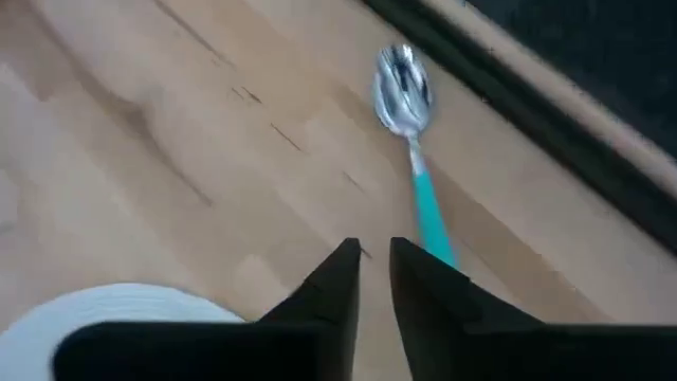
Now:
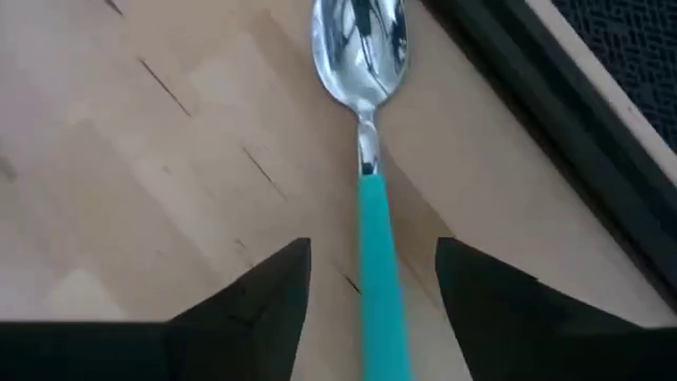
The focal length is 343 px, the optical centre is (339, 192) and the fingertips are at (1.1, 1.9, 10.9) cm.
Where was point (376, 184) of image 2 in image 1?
[425, 181]
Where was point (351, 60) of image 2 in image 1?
[399, 109]
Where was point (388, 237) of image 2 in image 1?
[438, 211]
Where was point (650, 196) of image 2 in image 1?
[612, 164]
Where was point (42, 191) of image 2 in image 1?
[227, 210]
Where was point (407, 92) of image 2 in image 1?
[437, 122]
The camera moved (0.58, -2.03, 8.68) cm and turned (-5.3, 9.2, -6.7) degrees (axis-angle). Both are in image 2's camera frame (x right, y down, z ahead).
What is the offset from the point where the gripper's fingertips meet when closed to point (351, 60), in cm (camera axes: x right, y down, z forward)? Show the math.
Match in image 1: (399, 109)
Lens distortion: small
Corrected for the turn = (399, 109) rotated by (5.3, -9.2, 6.7) degrees = (355, 81)
Shift in y = 81 - 60 = 21 px
Pixels from centre = 81 - 192 = -111 px
Depth = (focal length * move down - pixels from centre * move ahead) / shift = (343 * (-2.03) - (-111) * 8.68) / 21 = (-696.29 - (-963.48)) / 21 = 267.19 / 21 = 12.7 cm
Right of the camera = (x - centre x) * depth / focal length = (351 - 339) * 12.7 / 343 = 0.4 cm
Down from the camera = (y - centre y) * depth / focal length = (60 - 192) * 12.7 / 343 = -4.9 cm
From the fingertips = (right, down, depth) - fingertips = (0.4, -4.9, 12.7) - (1.1, 1.9, 10.9) = (-0.7, -6.8, 1.8) cm
Between the fingers? no
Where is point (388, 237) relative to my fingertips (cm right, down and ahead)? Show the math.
Match in image 1: (438, 211)
Lens distortion: small
Corrected for the turn = (438, 211) rotated by (5.3, -9.2, 6.7) degrees = (380, 187)
Shift in y = 187 - 237 = -50 px
Pixels from centre = 187 - 192 = -5 px
Depth = (focal length * move down - pixels from centre * move ahead) / shift = (343 * (-2.03) - (-5) * 8.68) / (-50) = (-696.29 - (-43.4)) / (-50) = -652.89 / (-50) = 13.1 cm
Right of the camera = (x - centre x) * depth / focal length = (388 - 339) * 13.1 / 343 = 1.9 cm
Down from the camera = (y - centre y) * depth / focal length = (237 - 192) * 13.1 / 343 = 1.7 cm
From the fingertips = (right, down, depth) - fingertips = (1.9, 1.7, 13.1) - (1.1, 1.9, 10.9) = (0.8, -0.2, 2.2) cm
Between the fingers? no
